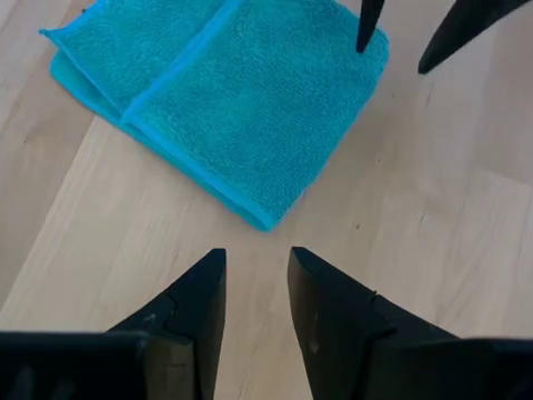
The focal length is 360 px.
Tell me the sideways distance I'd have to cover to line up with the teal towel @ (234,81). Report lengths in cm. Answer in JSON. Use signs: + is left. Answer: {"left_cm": 0.5}
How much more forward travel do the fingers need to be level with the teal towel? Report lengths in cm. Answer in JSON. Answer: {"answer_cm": 15.0}
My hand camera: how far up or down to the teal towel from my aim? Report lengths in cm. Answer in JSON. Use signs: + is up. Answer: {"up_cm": 5.0}
